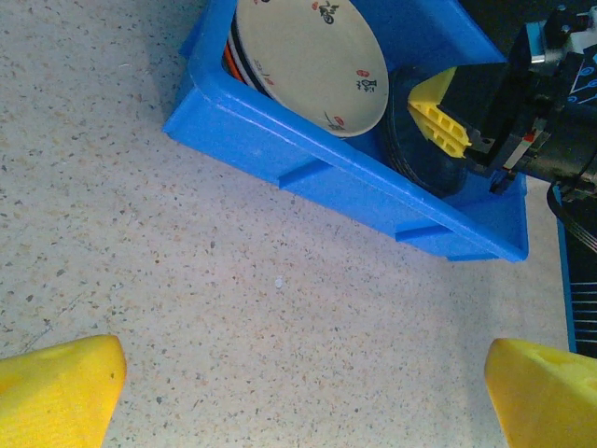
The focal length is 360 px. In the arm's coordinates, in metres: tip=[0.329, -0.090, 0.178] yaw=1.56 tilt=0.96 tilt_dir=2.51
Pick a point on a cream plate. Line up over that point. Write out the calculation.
Cream plate: at (313, 55)
Spot straight below the gripper: (129, 333)
Gap right in the image ≈ 0.116 m
Gap up in the image ≈ 0.236 m
Image right, in the arm's axes = (cos(yaw), sin(yaw)) = (cos(1.56), sin(1.56)) = (0.011, 1.000)
Image up, in the arm's axes = (-sin(yaw), cos(yaw)) = (-1.000, 0.011)
Move = gap right * image right + gap up * image up = 0.116 * (0.011, 1.000) + 0.236 * (-1.000, 0.011) = (-0.235, 0.119) m
New position = tip + move = (0.329, -0.090) + (-0.235, 0.119) = (0.094, 0.029) m
Length of the move = sqrt((-0.235)^2 + 0.119^2) = 0.263 m
Lined up before the move (within 0.02 m)? 0.263 >= 0.02, so no
